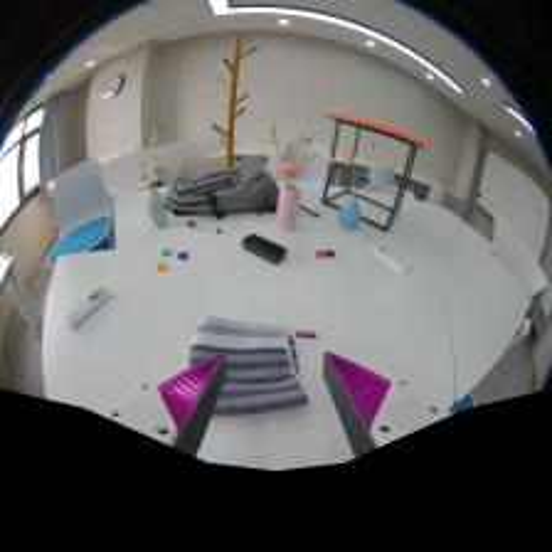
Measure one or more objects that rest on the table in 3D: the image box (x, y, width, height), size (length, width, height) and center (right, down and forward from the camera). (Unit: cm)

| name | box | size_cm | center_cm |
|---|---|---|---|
| striped cloth | [190, 318, 118, 98] | [19.6, 19.0, 3.0] | [-5.7, 15.5, 35.6] |

